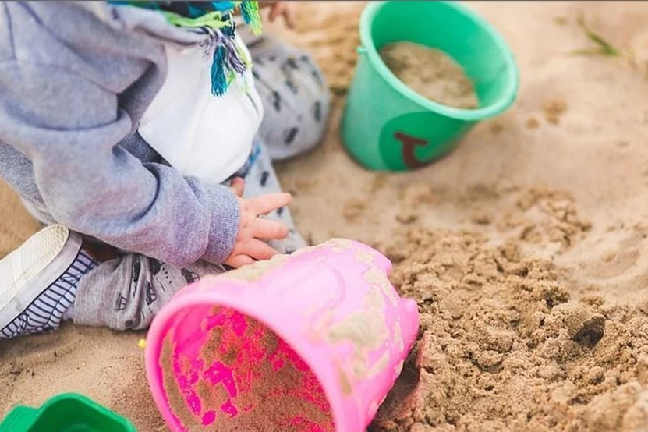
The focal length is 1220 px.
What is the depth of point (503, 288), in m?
1.04
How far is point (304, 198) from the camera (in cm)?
119.6
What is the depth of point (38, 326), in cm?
101.2
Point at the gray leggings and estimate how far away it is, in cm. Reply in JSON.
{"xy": [277, 139], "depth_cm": 118.4}
